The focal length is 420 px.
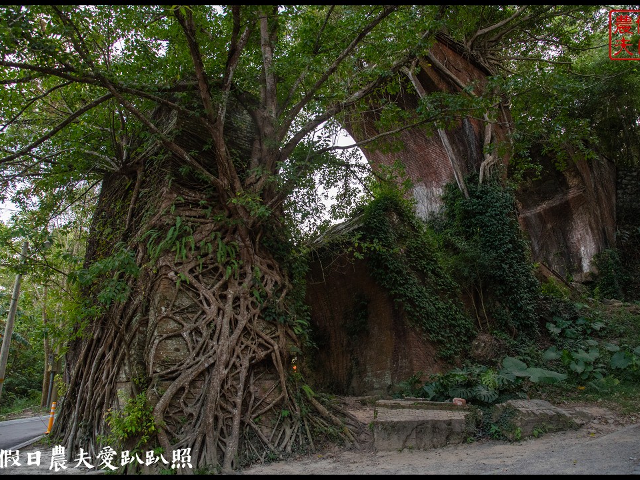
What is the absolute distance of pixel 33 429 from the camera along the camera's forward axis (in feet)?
33.9

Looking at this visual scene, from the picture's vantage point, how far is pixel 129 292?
5.55 m

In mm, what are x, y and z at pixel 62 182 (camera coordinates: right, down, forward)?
(-4316, -966, 7059)

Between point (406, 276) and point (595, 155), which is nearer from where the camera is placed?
point (595, 155)

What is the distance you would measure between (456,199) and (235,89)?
7296 mm

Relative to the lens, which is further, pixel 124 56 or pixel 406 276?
pixel 406 276

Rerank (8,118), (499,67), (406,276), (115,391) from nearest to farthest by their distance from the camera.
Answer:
(115,391)
(8,118)
(406,276)
(499,67)

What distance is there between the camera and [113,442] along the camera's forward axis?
4746 mm

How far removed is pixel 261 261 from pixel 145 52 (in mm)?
3541

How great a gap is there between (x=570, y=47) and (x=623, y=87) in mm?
5217

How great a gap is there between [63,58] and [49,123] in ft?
9.01

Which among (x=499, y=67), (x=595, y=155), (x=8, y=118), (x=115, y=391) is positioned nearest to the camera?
(x=115, y=391)

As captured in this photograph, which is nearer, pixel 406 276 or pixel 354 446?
pixel 354 446

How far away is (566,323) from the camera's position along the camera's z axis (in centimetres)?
992

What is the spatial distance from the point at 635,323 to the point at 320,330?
750 centimetres

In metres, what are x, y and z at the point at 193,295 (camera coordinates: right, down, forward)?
(-1.71, 0.75, 5.63)

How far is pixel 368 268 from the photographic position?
942cm

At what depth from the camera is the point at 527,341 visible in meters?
9.52

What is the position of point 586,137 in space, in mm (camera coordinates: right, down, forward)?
(5236, -2024, 8054)

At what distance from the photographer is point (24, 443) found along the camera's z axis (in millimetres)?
7064

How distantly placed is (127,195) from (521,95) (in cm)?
707

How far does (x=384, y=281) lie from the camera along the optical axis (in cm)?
904

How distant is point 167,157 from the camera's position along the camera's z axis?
21.7 ft
